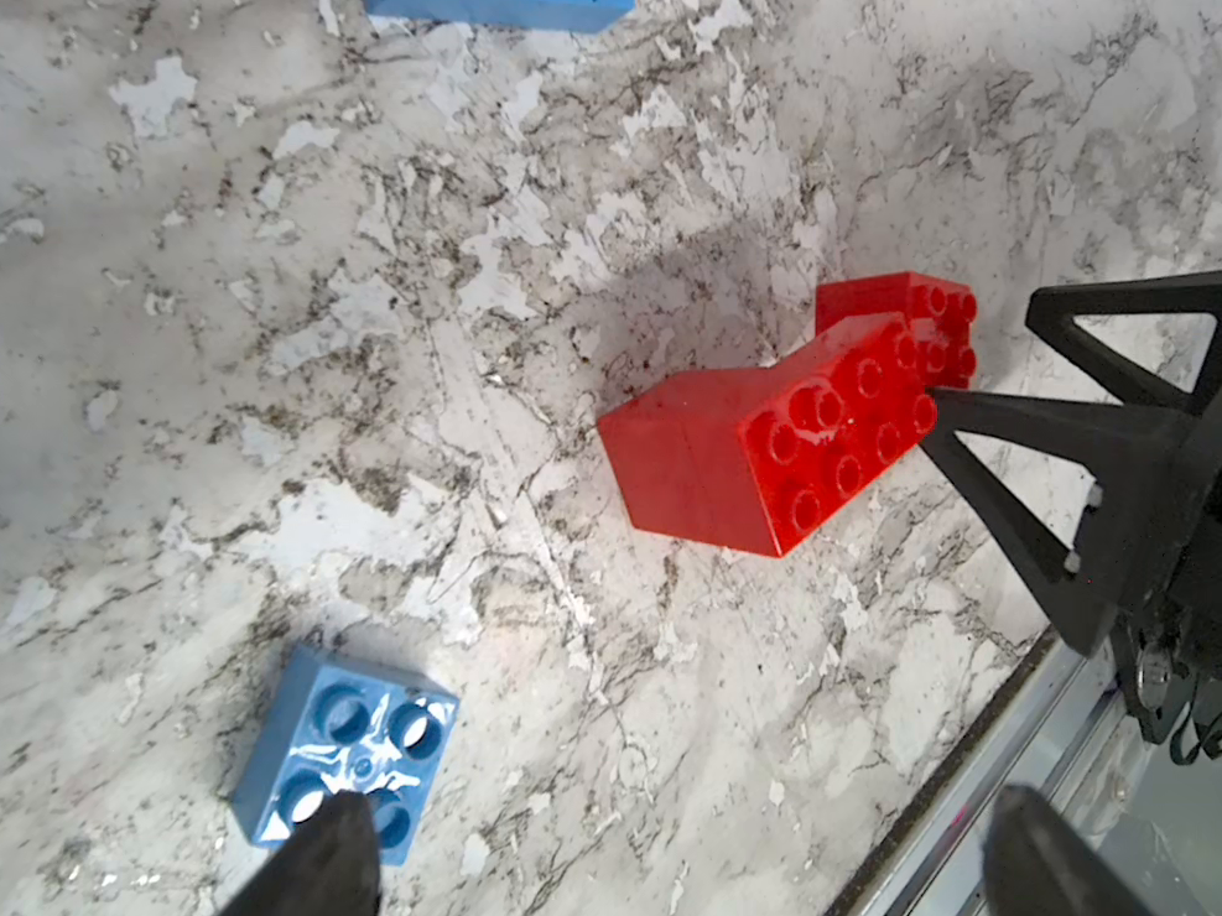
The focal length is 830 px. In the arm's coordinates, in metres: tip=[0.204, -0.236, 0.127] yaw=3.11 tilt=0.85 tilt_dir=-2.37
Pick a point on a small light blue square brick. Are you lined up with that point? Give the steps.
Small light blue square brick: pixel (355, 729)
Where the gripper would land if lowered vertically: (342, 637)
Offset right in the image ≈ -0.003 m
Offset up in the image ≈ -0.013 m
Image right, in the arm's axes = (cos(yaw), sin(yaw)) = (cos(3.11), sin(3.11)) = (-1.000, 0.032)
Image up, in the arm's axes = (-sin(yaw), cos(yaw)) = (-0.032, -1.000)
Move = offset right * image right + offset up * image up = -0.003 * (-1.000, 0.032) + (-0.013) * (-0.032, -1.000) = (0.003, 0.013) m
Goal = tip + move = (0.204, -0.236) + (0.003, 0.013) = (0.207, -0.223) m
Distance to move = sqrt(0.003^2 + 0.013^2) = 0.013 m
Lined up (within 0.02 m)? 0.013 < 0.02, so yes
